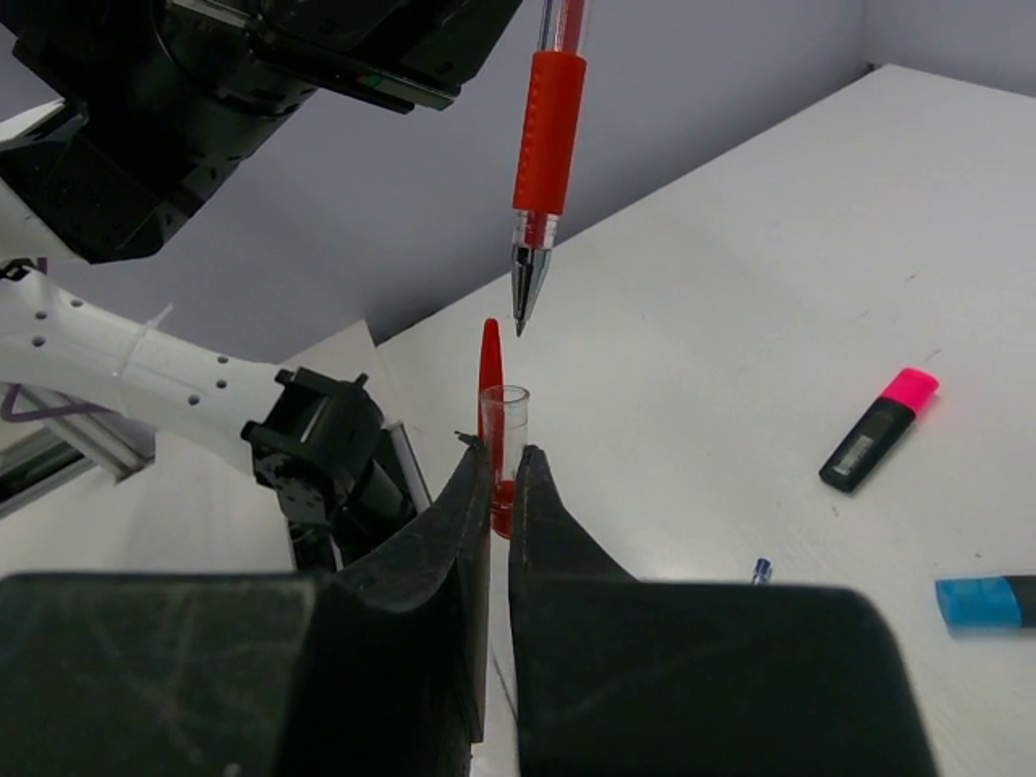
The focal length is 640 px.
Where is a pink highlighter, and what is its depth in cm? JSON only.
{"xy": [904, 397], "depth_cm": 42.4}
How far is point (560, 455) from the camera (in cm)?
51.0
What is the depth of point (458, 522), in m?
0.10
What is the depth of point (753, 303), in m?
0.55
